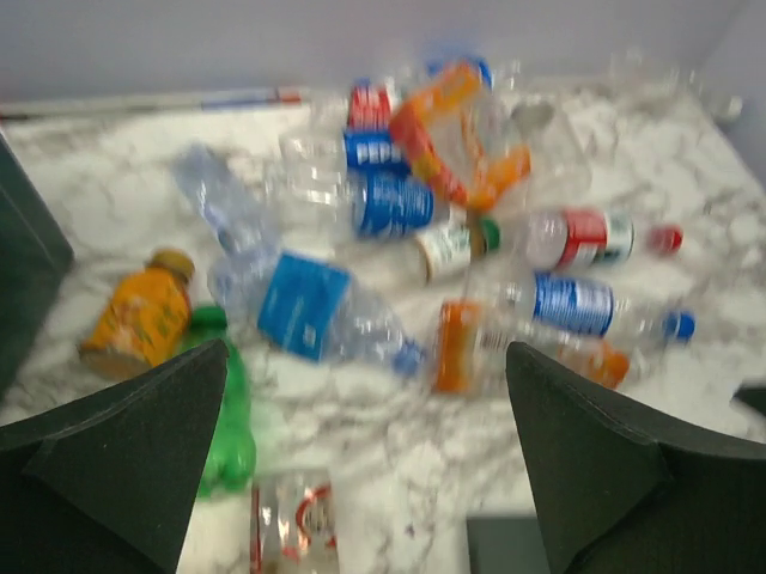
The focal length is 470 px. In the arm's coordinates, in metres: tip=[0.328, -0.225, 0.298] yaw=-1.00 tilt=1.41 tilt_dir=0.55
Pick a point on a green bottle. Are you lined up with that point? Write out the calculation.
Green bottle: at (230, 465)
Going straight down, the gripper lands at: (328, 475)
Offset right in the picture ≈ -0.069 m
Offset up in the picture ≈ 0.003 m
Picture right, in the arm's axes = (cos(yaw), sin(yaw)) = (cos(-1.00), sin(-1.00)) = (0.540, -0.841)
Picture up, in the arm's axes = (-sin(yaw), cos(yaw)) = (0.841, 0.540)
Move = offset right × picture right + offset up × picture up = -0.069 × (0.540, -0.841) + 0.003 × (0.841, 0.540) = (-0.035, 0.060) m
Goal = tip + move = (0.328, -0.225) + (-0.035, 0.060) = (0.293, -0.165) m
Distance to move = √((-0.035)² + 0.060²) = 0.069 m
Lined up (within 0.02 m)? 0.069 ≥ 0.02, so no
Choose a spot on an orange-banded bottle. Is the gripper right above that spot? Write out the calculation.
Orange-banded bottle: at (474, 334)
Going straight down, the gripper lands at: (328, 475)
Offset right in the picture ≈ 0.120 m
Offset up in the picture ≈ 0.120 m
Picture right, in the arm's axes = (cos(yaw), sin(yaw)) = (cos(-1.00), sin(-1.00)) = (0.540, -0.841)
Picture up, in the arm's axes = (-sin(yaw), cos(yaw)) = (0.841, 0.540)
Move = offset right × picture right + offset up × picture up = 0.120 × (0.540, -0.841) + 0.120 × (0.841, 0.540) = (0.166, -0.036) m
Goal = tip + move = (0.328, -0.225) + (0.166, -0.036) = (0.494, -0.261) m
Distance to move = √(0.166² + (-0.036)²) = 0.170 m
Lined up (within 0.02 m)? 0.170 ≥ 0.02, so no
